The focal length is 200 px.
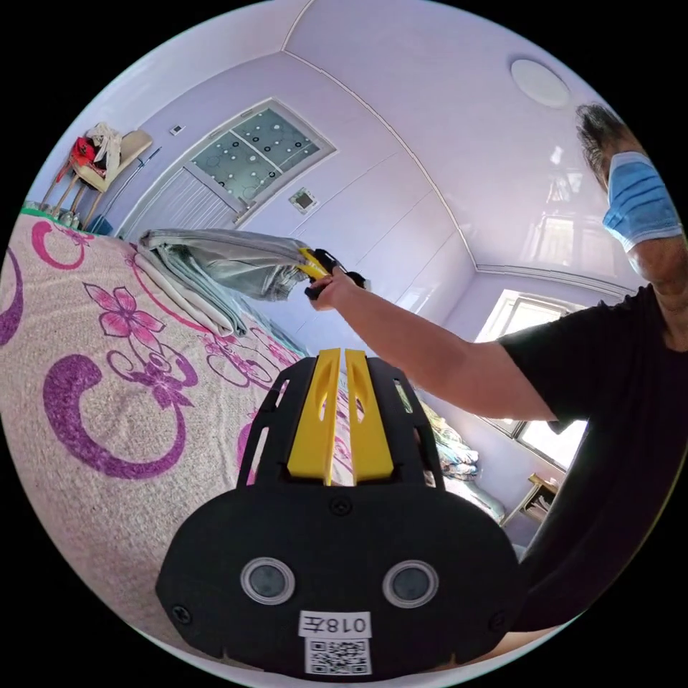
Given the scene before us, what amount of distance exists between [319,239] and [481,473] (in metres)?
3.41

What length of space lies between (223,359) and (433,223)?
3.60m

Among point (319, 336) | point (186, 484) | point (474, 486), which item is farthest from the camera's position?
point (319, 336)

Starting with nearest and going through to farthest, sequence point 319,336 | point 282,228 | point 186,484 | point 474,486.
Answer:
point 186,484, point 474,486, point 282,228, point 319,336

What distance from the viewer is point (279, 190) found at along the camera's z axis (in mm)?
1886

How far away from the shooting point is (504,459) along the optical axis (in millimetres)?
1660

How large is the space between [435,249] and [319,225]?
199.3 centimetres

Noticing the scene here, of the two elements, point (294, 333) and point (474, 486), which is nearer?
point (474, 486)

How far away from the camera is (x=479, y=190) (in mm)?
2035

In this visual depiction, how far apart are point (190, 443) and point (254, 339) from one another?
848mm

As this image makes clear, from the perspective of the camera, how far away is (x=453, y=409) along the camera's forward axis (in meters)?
2.45

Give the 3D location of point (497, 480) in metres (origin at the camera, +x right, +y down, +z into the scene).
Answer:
(1.696, 1.462, 1.571)

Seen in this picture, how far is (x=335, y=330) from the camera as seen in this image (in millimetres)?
2708

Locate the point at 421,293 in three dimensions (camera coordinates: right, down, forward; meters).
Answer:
(1.236, -0.924, 3.093)

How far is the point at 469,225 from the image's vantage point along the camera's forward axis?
277.3cm

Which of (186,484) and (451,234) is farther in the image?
(451,234)

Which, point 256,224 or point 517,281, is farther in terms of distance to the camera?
point 517,281

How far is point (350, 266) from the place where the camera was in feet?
8.16

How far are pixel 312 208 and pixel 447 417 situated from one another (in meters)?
3.24

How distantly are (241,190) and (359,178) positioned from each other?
1554 mm

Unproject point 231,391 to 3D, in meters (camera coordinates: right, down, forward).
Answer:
(-0.276, 0.100, 0.433)

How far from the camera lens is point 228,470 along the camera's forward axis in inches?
8.72

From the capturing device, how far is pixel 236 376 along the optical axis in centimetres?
52.4
